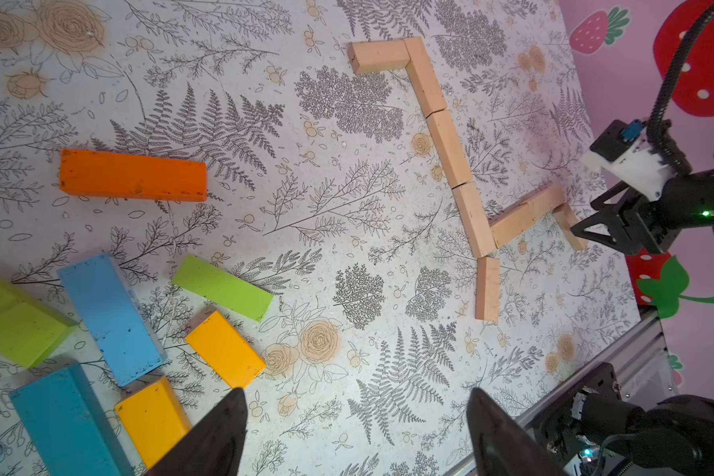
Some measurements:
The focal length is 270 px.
Relative to the gripper, is the plain tan block located at (442, 127) on the left?
(1) Yes
(2) No
2
What's the distance between the gripper's fingertips and the light blue block located at (104, 300)?
(1) 41 cm
(2) 20 cm
2
you need to point at the plain tan block located at (442, 127) - up or down in your camera picture?
(1) down
(2) up
2
